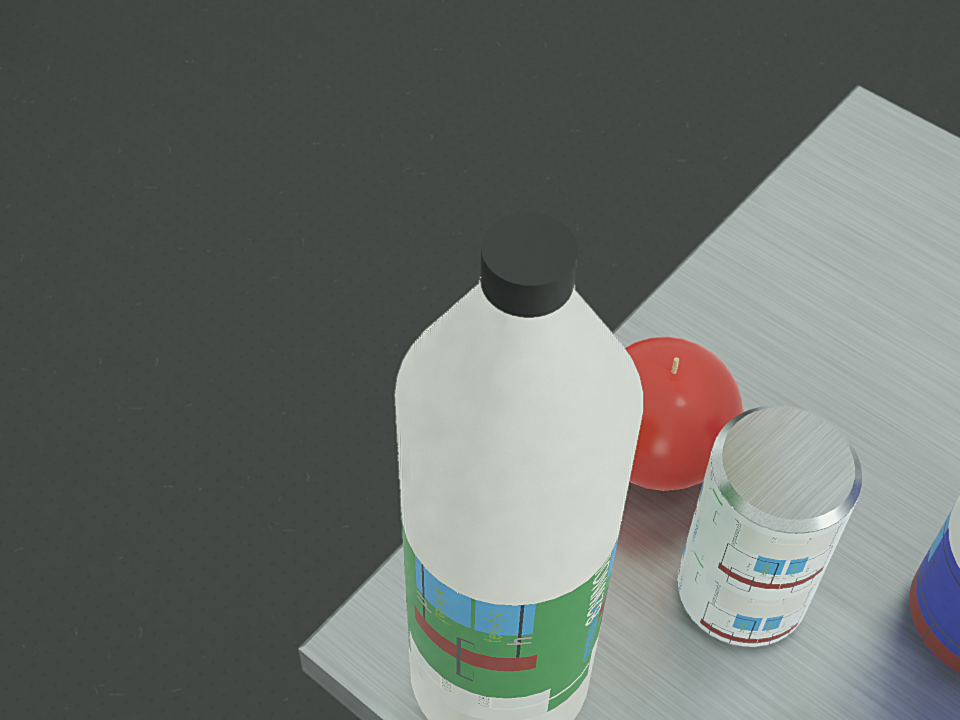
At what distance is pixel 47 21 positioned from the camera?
2.286m

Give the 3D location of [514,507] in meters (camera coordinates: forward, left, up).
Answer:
(0.472, -0.012, -0.050)

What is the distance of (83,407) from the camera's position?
1.834 m

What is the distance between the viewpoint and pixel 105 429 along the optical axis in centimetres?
181.4

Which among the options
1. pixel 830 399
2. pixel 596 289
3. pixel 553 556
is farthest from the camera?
pixel 596 289

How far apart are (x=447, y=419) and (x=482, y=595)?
0.308 ft

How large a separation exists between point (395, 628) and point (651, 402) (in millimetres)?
170

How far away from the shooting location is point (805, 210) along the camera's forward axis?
34.06 inches

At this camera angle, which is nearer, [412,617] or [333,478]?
[412,617]

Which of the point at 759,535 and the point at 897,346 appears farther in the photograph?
the point at 897,346

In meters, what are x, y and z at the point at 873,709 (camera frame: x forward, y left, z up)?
(0.672, -0.190, -0.168)

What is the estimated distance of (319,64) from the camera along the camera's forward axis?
7.335 feet

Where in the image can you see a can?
(766,523)

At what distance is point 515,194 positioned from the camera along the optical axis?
81.68 inches

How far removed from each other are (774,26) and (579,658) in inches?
74.50

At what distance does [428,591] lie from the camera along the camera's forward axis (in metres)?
0.553

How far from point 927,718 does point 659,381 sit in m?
0.206

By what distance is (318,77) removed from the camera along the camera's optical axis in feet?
7.276
